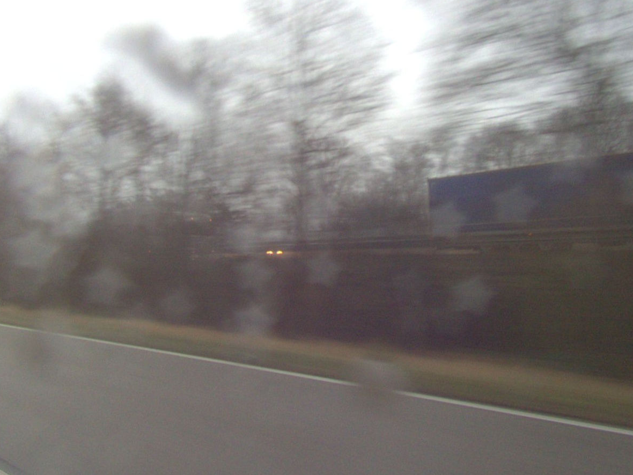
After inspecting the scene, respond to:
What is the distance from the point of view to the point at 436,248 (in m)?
12.1

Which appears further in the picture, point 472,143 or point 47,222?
point 47,222

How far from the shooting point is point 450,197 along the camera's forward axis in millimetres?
27074

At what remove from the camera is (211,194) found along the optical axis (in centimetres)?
1802

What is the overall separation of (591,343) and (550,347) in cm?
131

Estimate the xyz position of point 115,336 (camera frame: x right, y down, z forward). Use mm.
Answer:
(-3938, 1877, 10238)

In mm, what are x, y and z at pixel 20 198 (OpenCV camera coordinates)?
(-13415, -1722, 23591)

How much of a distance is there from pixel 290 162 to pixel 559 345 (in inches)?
352

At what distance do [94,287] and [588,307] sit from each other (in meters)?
14.8

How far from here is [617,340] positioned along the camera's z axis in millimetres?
9160

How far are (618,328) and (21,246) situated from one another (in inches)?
939

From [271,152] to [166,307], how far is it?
5.61 meters

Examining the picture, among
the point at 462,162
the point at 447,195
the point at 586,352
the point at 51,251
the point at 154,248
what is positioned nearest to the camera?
the point at 586,352

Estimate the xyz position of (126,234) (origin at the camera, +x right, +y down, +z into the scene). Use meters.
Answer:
(-6.57, -0.08, 18.17)

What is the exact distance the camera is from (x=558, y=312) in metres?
10.5

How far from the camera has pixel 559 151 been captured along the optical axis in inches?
452

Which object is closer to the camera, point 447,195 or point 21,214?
point 21,214

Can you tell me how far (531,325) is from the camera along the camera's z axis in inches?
426

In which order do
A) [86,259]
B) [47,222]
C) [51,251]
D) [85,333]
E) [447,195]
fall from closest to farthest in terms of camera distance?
[85,333], [86,259], [51,251], [47,222], [447,195]

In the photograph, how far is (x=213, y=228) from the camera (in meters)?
15.0

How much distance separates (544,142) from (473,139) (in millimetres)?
2266

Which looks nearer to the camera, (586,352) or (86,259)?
(586,352)

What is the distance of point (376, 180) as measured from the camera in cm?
1787
